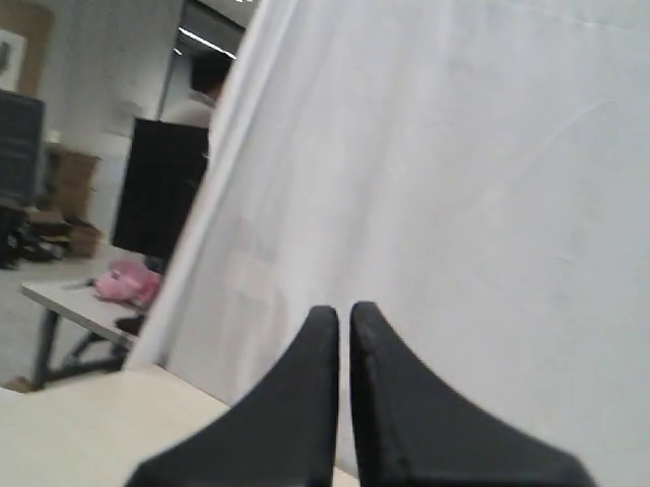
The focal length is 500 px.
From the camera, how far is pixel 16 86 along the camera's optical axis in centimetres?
446.5

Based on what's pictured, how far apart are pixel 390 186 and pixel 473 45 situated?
26.6 cm

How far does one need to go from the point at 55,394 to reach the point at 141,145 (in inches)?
27.49

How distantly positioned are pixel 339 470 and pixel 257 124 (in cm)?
65.7

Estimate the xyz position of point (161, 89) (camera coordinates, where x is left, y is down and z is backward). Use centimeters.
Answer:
(166.3, -138.1, -516.7)

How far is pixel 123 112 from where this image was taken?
5.001 meters

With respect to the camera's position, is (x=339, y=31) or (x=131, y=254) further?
(x=131, y=254)

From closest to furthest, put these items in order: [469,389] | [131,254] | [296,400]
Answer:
[296,400], [469,389], [131,254]

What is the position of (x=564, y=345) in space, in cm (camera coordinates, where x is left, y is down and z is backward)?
(-34.1, 17.3, -71.9)

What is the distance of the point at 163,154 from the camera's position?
4.276ft

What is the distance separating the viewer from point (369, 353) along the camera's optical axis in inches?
3.54

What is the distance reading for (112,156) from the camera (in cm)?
499.9

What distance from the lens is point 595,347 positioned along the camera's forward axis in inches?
27.54

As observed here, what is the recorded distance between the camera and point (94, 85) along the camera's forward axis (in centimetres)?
481.9

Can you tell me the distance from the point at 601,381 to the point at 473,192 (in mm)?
322

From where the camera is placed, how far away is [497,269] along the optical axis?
2.539 feet

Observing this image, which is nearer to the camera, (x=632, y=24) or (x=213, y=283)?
(x=632, y=24)

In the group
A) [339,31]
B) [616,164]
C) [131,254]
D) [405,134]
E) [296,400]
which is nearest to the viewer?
[296,400]

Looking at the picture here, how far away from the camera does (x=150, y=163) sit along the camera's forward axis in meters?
1.323

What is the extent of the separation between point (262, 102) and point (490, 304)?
1.882 ft

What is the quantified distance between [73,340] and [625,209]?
5.090ft

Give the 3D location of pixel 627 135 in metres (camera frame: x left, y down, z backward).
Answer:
(-0.424, -0.125, -0.708)

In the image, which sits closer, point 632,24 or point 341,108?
point 632,24
